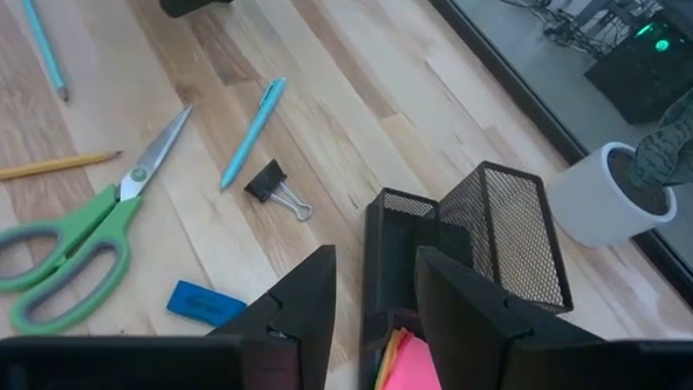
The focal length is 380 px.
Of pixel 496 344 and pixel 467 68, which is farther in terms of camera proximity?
pixel 467 68

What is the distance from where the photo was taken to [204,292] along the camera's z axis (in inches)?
10.08

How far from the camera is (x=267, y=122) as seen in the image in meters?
0.35

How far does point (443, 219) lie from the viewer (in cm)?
32.9

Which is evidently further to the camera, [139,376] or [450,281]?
[450,281]

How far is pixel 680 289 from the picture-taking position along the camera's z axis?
438 millimetres

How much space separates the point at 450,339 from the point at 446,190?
12.58 inches

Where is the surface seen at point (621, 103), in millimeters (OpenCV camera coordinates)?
(1703, -567, 2362)

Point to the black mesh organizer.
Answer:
(509, 227)

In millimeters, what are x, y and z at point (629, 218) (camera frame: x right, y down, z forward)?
(276, 23, 372)

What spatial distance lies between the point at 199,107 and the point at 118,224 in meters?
0.13

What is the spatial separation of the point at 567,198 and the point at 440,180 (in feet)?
0.47

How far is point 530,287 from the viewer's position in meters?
0.25

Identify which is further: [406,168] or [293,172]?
[406,168]

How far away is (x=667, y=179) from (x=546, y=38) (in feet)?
8.68

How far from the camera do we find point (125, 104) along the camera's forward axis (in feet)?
1.01

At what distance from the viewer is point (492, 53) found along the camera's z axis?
1.696 ft

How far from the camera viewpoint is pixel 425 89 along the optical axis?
0.46 metres
